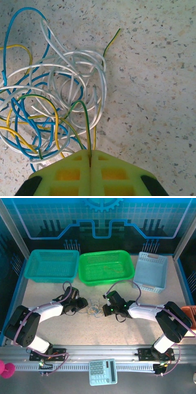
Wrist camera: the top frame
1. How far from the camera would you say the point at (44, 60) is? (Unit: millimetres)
152 millimetres
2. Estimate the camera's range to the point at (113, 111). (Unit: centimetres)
13.0 centimetres
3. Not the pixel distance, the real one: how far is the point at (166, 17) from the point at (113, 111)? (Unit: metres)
0.085 metres
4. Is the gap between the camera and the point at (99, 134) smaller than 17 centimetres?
yes
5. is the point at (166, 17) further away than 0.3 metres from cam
no
